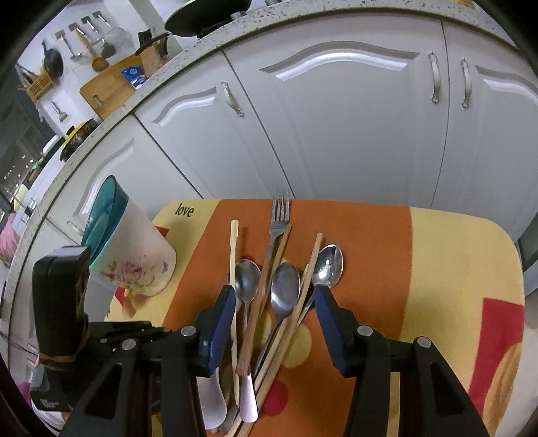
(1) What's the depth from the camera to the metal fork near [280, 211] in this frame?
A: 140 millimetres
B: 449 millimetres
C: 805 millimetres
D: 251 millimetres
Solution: D: 251 millimetres
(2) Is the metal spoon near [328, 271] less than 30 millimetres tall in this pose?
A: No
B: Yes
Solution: B: Yes
